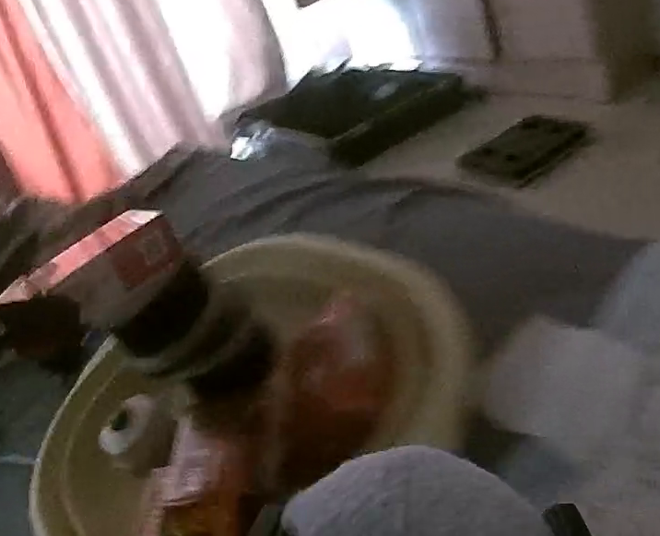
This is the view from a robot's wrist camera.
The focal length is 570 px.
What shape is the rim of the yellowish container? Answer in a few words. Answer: Round or oval
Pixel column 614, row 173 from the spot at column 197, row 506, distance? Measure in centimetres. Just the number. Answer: 135.0
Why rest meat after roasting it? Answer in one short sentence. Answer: Resting helps the meat keep more of its juices when it is cut.
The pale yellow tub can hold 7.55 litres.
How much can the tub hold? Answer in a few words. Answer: 7.55 litres
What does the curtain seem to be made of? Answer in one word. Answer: Fabric
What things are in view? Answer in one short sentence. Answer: There is a pale yellow tub holding several items, a red and white box, a dark gripper, dark cloth, a black tray-like object, a smaller dark flat object and curtains.
